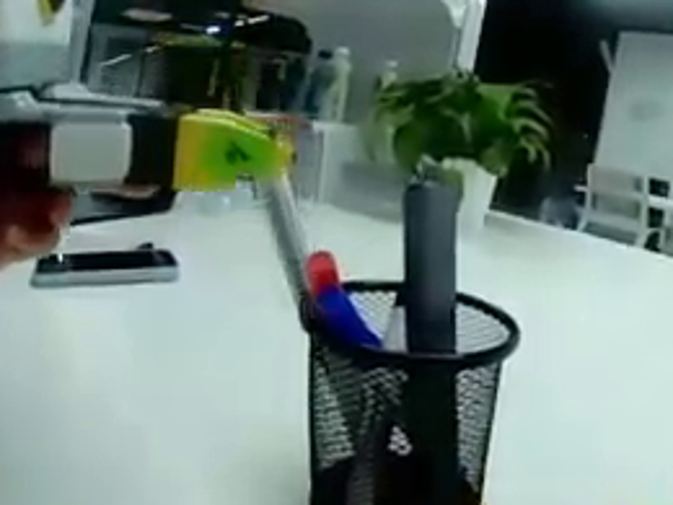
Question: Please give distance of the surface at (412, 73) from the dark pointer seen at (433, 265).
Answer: 126.7 cm.

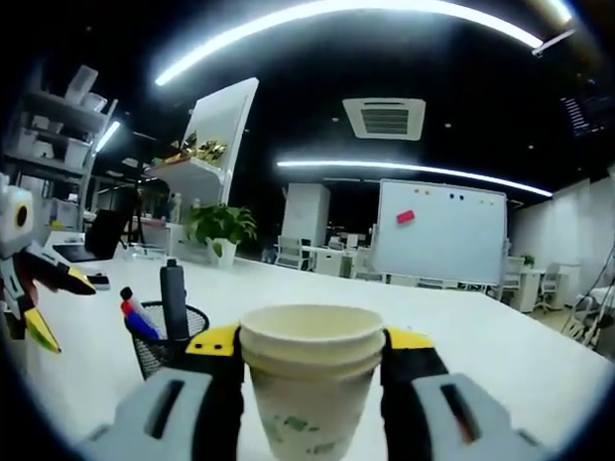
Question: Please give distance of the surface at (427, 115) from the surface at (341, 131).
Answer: 137.5 cm.

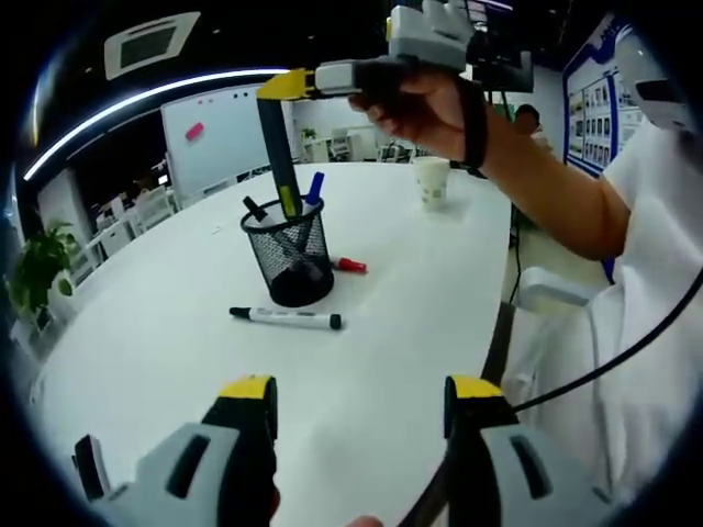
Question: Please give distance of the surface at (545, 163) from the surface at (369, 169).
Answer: 72.5 cm.

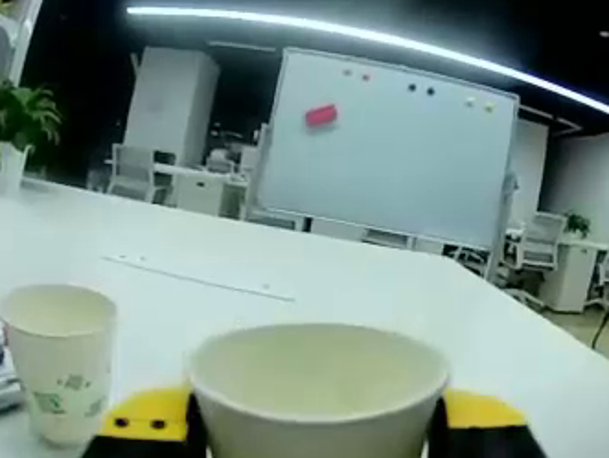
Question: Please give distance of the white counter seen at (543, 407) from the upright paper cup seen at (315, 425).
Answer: 35.1 cm.

